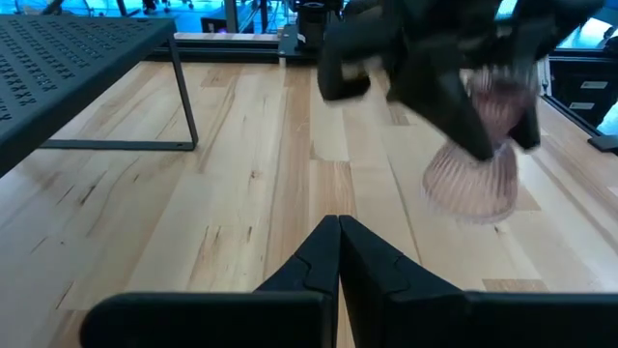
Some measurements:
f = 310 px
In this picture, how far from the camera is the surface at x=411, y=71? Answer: It's roughly 20.4cm from the lens.
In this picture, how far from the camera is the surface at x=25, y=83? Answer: It's roughly 17.2cm from the lens.
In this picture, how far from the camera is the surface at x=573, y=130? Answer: It's roughly 42.7cm from the lens.
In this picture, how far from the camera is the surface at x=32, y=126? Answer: It's roughly 14.1cm from the lens.
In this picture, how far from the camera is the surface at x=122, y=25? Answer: It's roughly 26.6cm from the lens.
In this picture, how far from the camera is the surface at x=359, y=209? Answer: It's roughly 30.1cm from the lens.
